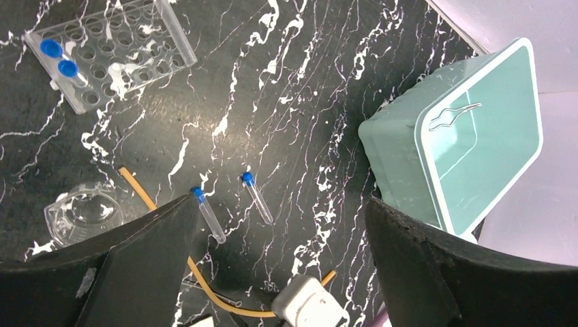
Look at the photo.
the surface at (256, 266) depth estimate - 43.7 centimetres.
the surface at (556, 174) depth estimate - 68.1 centimetres.
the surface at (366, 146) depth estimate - 49.0 centimetres.
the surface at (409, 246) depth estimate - 9.7 centimetres.
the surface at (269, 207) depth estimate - 43.4 centimetres.
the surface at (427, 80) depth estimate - 53.0 centimetres.
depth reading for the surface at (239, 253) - 42.1 centimetres.
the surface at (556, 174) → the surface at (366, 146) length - 53.9 centimetres.
